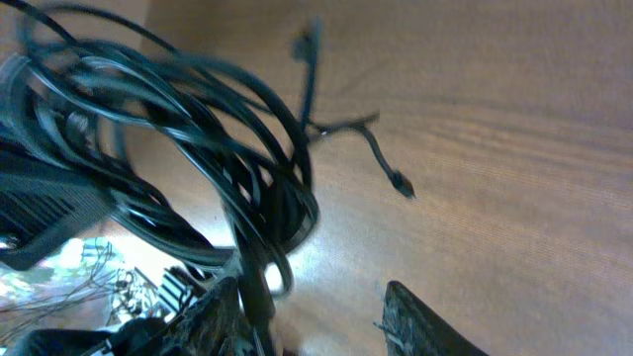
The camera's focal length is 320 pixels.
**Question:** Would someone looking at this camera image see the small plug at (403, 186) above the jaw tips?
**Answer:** yes

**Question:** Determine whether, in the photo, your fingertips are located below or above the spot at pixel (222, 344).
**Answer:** above

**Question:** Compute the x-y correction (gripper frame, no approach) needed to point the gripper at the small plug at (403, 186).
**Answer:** right 3.9 inches; down 3.5 inches

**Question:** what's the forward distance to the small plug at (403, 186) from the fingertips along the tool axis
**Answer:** 10.0 inches

